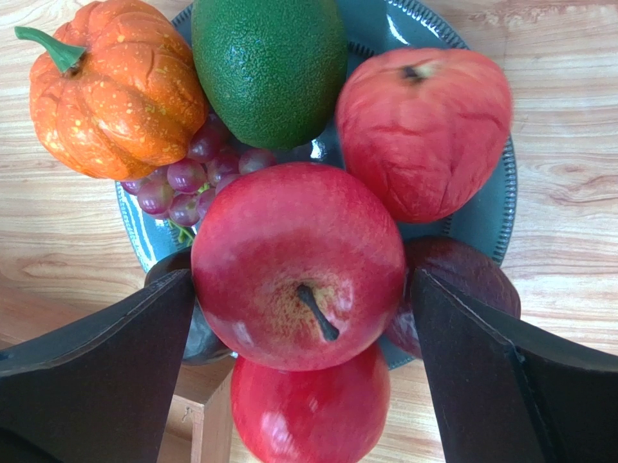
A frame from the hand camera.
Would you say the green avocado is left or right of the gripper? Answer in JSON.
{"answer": "left"}

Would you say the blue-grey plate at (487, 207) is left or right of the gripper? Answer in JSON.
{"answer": "right"}

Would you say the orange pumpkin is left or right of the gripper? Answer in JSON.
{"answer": "left"}

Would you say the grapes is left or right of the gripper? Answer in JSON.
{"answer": "left"}

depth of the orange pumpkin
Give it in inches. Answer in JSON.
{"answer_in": 6}

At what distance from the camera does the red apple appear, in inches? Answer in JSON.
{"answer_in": 5}

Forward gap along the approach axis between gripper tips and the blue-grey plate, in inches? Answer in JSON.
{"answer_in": 2}

